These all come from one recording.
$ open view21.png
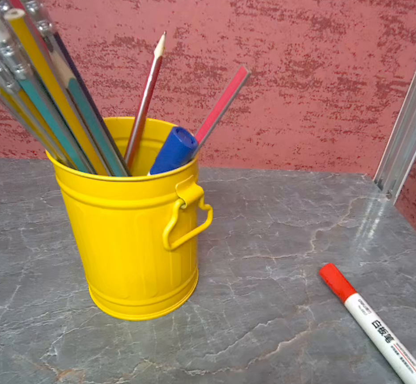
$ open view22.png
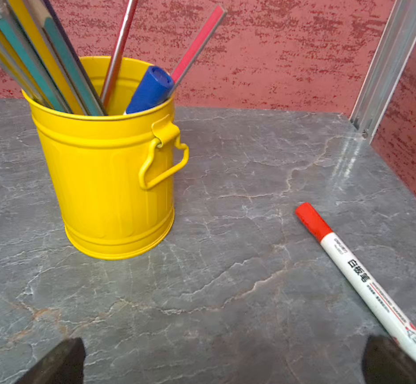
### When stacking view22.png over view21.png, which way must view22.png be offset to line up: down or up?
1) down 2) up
1

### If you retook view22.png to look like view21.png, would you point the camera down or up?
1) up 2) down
1

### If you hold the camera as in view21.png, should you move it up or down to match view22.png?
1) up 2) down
2

